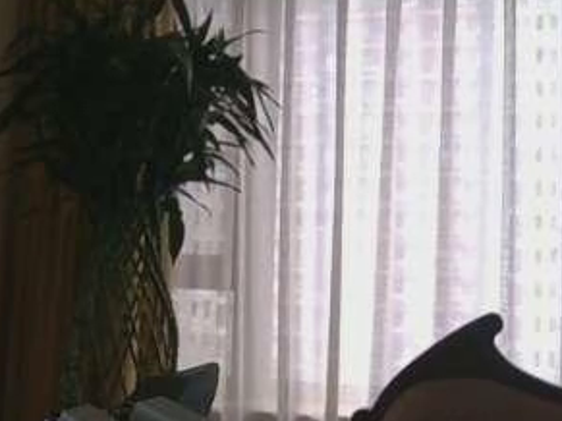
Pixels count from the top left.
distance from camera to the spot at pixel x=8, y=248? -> 277.6 centimetres
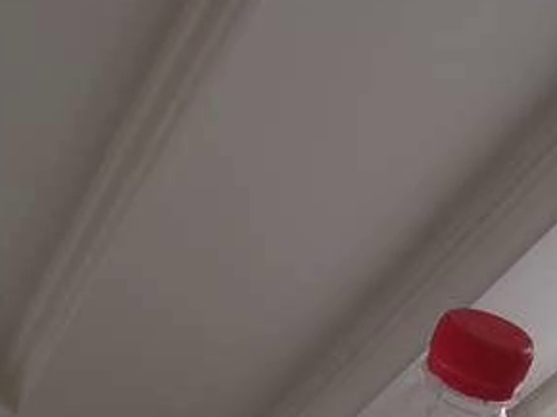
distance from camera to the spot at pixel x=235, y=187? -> 199.7 centimetres
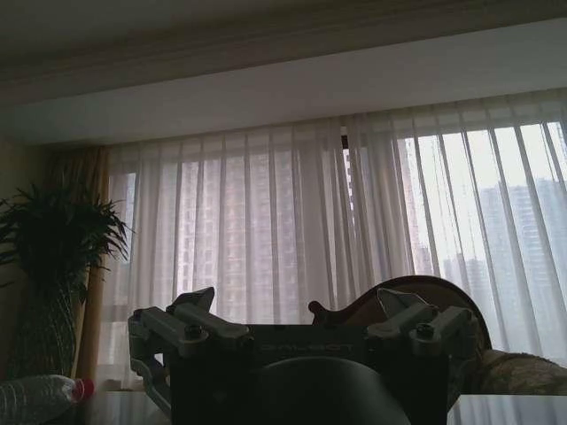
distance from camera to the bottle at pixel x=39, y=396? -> 45.3 centimetres
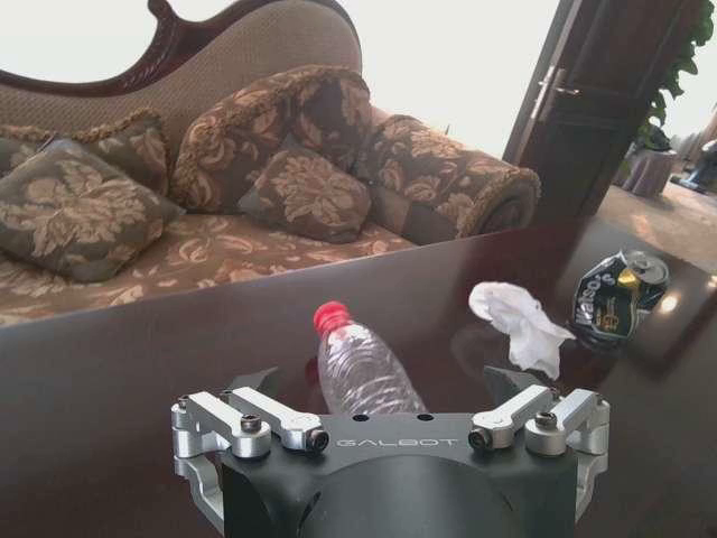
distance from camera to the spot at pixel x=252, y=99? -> 139.7 centimetres
